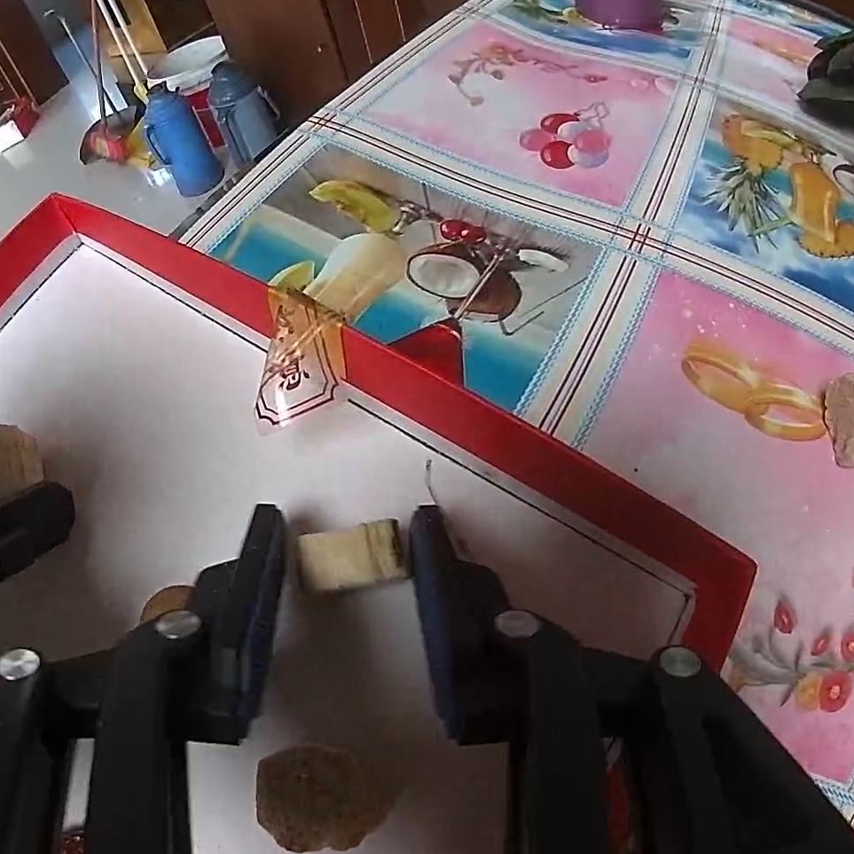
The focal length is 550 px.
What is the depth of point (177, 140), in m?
1.411
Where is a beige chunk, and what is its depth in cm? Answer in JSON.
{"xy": [355, 557], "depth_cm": 11.4}
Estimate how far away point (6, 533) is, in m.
0.110
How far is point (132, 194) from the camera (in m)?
1.688
